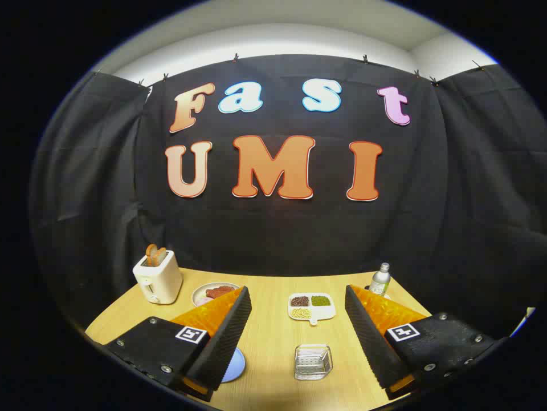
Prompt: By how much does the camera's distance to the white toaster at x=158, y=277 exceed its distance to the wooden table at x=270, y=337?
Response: 0.087 metres

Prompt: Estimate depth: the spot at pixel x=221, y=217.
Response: 0.878 metres

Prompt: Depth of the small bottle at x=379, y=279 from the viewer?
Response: 0.437 metres

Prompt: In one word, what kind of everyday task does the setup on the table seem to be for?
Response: Cooking

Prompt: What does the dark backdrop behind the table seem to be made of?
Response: Black fabric

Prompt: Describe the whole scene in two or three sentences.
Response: Two dark gripper fingers with orange inner parts and square markers reach over a light table holding a toaster, a bottle, a clear container and some dishes. Behind the table hangs a black curtain with large colorful letters on it. The view is a round, wide-angle image with dark corners.

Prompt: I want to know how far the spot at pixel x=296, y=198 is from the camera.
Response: 0.817 metres

